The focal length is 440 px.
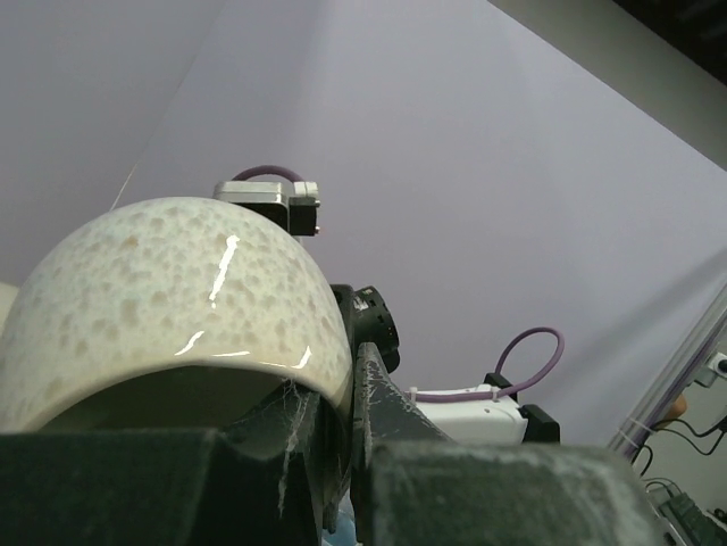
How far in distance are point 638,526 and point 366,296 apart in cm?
30.8

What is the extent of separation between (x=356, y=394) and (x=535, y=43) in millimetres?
812

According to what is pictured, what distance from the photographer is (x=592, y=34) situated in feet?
6.86

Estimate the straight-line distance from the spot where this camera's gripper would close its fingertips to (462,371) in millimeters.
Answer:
718

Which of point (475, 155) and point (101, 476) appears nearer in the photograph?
point (101, 476)

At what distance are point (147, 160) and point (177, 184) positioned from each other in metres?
0.07

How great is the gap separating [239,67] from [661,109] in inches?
87.29

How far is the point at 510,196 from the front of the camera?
0.78 m

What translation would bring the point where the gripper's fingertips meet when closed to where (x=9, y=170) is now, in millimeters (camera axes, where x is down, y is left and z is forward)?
(-157, 439, 394)

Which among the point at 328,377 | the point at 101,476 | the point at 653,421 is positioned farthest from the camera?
the point at 653,421

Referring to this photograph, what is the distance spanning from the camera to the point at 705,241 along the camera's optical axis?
2.585 feet

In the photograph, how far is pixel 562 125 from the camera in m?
0.76

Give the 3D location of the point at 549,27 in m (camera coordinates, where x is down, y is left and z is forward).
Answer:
(-1.184, -0.858, 2.082)

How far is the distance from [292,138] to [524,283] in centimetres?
48.6

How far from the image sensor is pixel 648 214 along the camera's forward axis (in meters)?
0.78

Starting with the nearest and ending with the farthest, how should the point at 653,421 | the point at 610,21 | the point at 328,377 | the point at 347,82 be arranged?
the point at 328,377
the point at 347,82
the point at 653,421
the point at 610,21

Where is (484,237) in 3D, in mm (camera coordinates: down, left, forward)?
(-71, -205, 787)

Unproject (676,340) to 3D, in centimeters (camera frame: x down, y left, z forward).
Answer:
(11.9, -57.4, 81.6)

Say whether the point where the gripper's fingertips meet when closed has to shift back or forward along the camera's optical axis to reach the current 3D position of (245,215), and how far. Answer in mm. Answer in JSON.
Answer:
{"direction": "back", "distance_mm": 31}

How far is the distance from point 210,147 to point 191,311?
2.487 feet

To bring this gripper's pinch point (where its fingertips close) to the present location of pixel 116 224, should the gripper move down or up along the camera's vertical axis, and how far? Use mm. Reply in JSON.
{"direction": "up", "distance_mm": 37}

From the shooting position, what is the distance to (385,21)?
2.404 ft

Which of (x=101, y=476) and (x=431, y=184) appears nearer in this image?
(x=101, y=476)

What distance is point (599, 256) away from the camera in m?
0.79

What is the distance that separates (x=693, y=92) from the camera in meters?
2.13

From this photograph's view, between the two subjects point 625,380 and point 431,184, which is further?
point 625,380

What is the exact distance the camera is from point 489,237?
30.99 inches
